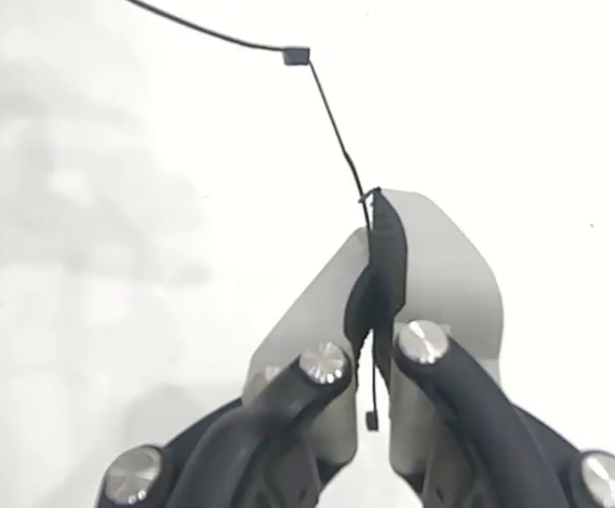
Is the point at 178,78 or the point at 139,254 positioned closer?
the point at 139,254

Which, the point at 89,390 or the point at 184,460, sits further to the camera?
the point at 89,390

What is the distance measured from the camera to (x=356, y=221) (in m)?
0.256

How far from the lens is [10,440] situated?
195 mm

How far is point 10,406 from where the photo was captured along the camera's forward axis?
19.8cm

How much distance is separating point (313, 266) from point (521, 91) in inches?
7.89

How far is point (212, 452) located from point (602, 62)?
413 mm

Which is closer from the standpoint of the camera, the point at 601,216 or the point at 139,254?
the point at 139,254

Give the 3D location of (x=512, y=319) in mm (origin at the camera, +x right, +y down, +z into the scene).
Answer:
(118, 35, 261)

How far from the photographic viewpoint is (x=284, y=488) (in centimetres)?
7.9

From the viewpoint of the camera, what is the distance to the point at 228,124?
0.255 meters

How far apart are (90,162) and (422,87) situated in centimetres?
19.1

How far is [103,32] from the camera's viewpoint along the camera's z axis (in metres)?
0.254

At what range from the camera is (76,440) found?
0.199 metres

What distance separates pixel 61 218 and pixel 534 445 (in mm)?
210

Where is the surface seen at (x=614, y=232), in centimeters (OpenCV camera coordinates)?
(20.7, -1.5, 29.8)

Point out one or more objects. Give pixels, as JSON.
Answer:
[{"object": "zip tie", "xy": [295, 57]}]

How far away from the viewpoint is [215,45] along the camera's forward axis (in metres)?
0.267
